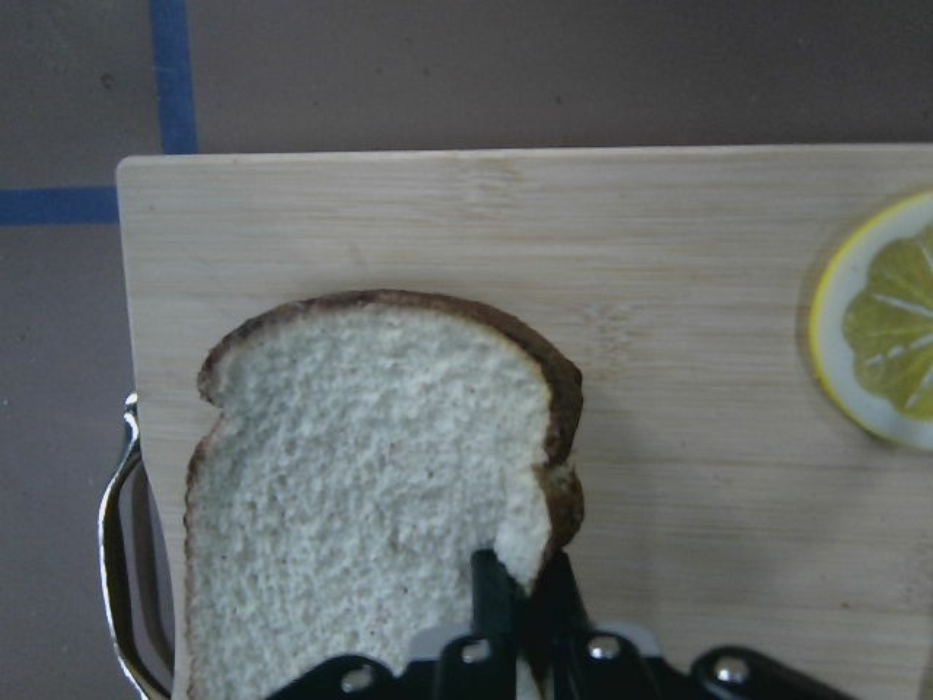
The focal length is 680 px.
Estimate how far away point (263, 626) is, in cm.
16.9
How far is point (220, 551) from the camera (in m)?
0.168
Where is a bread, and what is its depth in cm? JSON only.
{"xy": [389, 438], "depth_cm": 15.6}
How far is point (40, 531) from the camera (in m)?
0.209
